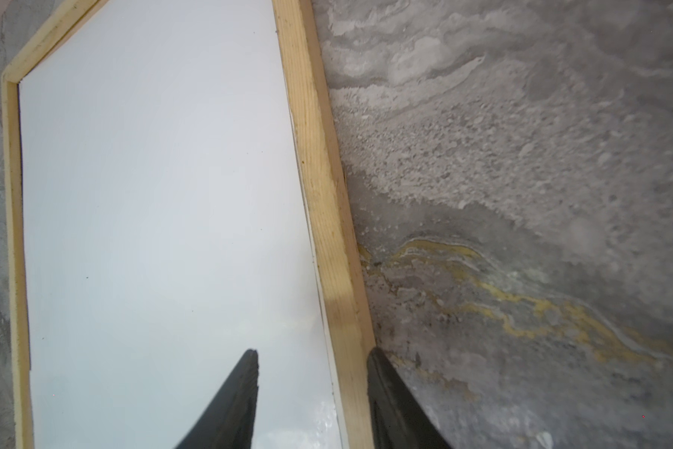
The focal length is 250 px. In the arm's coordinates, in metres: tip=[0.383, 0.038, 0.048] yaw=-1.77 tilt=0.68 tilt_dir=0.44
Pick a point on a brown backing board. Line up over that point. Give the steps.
Brown backing board: pixel (315, 136)
Going straight down, the gripper lands at: (331, 340)
Offset right in the image: about -0.006 m
Offset up in the image: about 0.089 m
Image right, in the arm's axes = (cos(yaw), sin(yaw)) = (cos(-1.77), sin(-1.77)) = (-0.198, -0.980)
Image up, in the arm's axes = (-sin(yaw), cos(yaw)) = (0.980, -0.198)
Move = offset right * image right + offset up * image up = -0.006 * (-0.198, -0.980) + 0.089 * (0.980, -0.198) = (0.088, -0.012) m
Target = tip + move = (0.383, 0.038) + (0.088, -0.012) = (0.471, 0.026) m
Length of the move = sqrt(0.088^2 + (-0.012)^2) = 0.089 m
Lined up already (within 0.02 m)? 0.089 >= 0.02, so no
